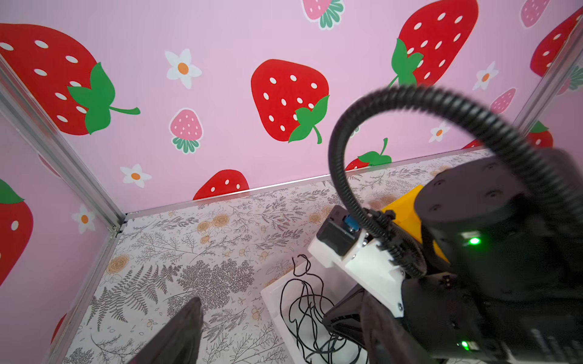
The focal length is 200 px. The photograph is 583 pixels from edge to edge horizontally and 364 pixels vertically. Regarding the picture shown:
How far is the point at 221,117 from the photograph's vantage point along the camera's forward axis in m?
0.456

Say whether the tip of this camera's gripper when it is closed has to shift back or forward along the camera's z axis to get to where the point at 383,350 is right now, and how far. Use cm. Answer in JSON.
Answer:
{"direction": "back", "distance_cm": 2.1}

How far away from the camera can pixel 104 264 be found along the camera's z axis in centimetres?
42.6

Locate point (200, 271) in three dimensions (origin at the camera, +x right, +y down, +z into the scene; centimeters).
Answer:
(-15.9, 14.6, 39.4)

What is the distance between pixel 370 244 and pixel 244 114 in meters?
0.389

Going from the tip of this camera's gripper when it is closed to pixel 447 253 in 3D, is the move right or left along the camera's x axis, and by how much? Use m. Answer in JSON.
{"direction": "right", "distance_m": 0.100}

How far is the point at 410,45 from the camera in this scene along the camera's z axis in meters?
0.443

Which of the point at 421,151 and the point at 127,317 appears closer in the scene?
the point at 127,317

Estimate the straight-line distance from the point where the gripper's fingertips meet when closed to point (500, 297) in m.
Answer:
0.125

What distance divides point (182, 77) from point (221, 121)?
0.104 metres

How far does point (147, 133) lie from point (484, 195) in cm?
53.6

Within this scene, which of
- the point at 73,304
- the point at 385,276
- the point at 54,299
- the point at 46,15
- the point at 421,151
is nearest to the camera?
the point at 385,276

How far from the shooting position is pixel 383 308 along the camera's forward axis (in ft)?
0.270

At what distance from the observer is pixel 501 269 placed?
0.345ft

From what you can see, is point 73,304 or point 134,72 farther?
point 73,304

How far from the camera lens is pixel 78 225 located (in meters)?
0.445

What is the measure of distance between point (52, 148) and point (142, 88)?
0.209m

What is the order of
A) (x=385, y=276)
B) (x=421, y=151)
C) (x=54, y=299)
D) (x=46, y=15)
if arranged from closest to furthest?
(x=385, y=276) < (x=46, y=15) < (x=54, y=299) < (x=421, y=151)

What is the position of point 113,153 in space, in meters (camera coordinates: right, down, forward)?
(-0.375, -0.077, 0.451)

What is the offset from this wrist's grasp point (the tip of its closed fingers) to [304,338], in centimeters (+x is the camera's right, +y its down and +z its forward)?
(3.3, 15.3, 20.6)

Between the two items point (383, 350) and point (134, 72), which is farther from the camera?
point (134, 72)

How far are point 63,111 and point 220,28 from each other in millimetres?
333

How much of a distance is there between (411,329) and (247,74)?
0.450m

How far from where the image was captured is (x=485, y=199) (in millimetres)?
109

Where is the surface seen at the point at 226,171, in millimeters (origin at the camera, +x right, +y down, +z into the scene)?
(-151, -48, 537)

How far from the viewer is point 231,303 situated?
0.348 m

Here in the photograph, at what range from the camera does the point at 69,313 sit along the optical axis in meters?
0.392
